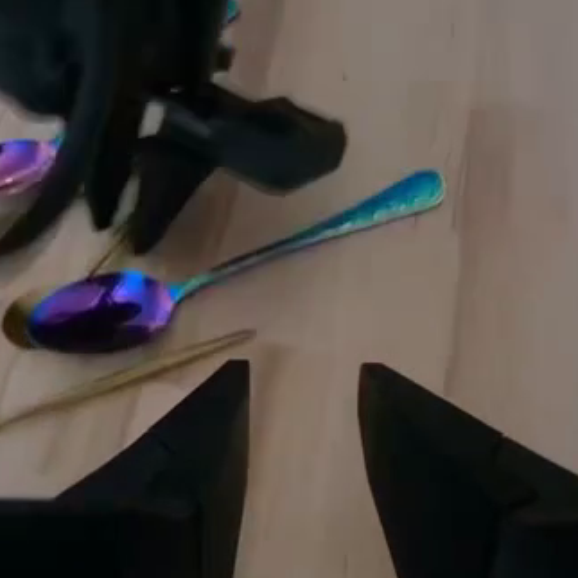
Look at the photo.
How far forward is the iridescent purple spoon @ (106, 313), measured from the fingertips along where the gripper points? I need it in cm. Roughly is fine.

15 cm

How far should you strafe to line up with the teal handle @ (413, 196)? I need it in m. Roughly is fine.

right: 0.06 m

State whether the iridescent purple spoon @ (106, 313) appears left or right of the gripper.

left

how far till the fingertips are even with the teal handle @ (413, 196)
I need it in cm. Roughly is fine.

18 cm

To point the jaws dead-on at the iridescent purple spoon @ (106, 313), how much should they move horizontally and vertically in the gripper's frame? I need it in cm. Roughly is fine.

left: 8 cm / down: 4 cm

